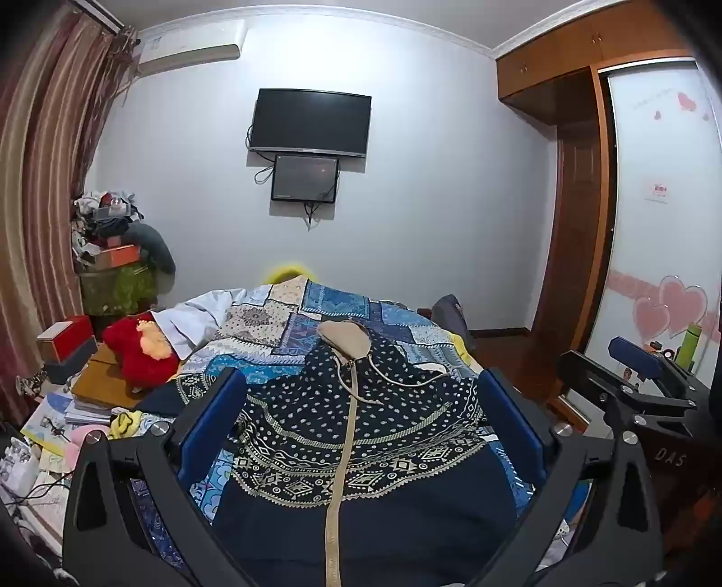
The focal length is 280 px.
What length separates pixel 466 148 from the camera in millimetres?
1762

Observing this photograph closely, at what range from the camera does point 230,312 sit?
887mm

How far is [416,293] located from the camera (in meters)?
2.007

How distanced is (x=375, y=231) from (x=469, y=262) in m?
0.790

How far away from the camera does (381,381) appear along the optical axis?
61.2 cm

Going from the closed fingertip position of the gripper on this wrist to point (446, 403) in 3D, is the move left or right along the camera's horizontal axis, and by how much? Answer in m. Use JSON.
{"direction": "right", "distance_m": 0.180}

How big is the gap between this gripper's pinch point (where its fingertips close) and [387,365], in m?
0.549

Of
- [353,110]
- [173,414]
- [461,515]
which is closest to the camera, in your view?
[461,515]

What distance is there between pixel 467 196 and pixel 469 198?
19 millimetres

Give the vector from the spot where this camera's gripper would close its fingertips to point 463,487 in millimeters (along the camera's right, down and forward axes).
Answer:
(126, 208, 132)

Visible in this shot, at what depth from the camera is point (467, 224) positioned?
192.5cm

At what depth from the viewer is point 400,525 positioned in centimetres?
22.0

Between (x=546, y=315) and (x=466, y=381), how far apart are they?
2012 mm

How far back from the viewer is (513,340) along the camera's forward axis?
2.214 meters

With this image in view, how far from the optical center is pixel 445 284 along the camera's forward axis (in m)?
2.032

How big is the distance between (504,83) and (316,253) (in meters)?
2.074

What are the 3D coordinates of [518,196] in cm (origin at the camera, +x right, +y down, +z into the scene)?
(130.7, -79.2, 194.8)

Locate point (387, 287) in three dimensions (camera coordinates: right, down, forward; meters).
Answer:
(0.184, -0.025, 1.953)

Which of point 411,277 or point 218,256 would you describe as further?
point 411,277

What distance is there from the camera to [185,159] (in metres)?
1.413

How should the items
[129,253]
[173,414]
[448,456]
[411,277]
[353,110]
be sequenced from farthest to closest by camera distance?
[411,277] → [353,110] → [129,253] → [173,414] → [448,456]

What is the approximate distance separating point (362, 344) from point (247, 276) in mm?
1293

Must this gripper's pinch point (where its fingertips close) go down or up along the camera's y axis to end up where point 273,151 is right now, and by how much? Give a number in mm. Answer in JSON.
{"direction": "up", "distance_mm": 894}

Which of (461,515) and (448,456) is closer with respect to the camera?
(461,515)

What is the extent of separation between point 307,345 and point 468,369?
44.9cm

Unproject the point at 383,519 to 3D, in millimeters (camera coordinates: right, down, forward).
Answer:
(25, 255, 231)

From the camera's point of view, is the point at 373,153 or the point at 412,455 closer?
the point at 412,455
